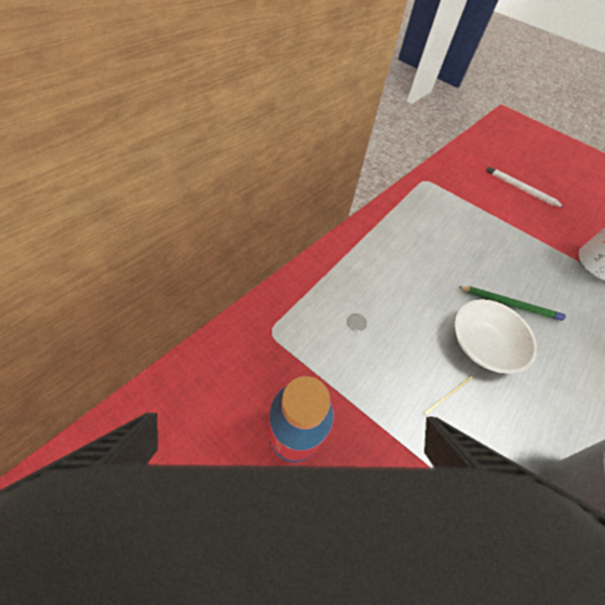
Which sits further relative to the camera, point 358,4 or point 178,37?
point 358,4

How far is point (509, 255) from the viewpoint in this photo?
1.470 ft

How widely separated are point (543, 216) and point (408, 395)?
14.98 inches

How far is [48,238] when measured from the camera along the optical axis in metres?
0.46

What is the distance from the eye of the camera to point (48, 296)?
1.688 ft

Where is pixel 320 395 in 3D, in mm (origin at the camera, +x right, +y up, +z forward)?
(11, -59, 210)

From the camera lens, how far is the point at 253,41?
0.50m

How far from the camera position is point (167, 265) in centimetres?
66.8

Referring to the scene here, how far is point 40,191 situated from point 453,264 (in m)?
0.53

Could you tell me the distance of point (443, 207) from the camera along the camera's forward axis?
48.8 cm

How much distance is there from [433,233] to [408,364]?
0.20m

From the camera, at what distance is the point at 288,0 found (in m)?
0.50

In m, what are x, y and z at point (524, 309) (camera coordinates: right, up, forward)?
(0.266, -0.008, 0.397)

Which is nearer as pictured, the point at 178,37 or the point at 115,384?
the point at 178,37

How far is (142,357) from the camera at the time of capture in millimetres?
805

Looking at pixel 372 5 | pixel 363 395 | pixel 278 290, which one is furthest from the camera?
pixel 372 5

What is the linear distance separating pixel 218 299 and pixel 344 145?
0.53 metres

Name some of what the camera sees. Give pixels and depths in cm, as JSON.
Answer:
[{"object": "coin", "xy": [357, 322], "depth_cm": 36.9}, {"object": "bowl", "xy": [495, 336], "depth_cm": 37.3}, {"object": "bottle", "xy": [303, 415], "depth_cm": 20.2}, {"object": "pen", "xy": [514, 303], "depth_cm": 39.5}]
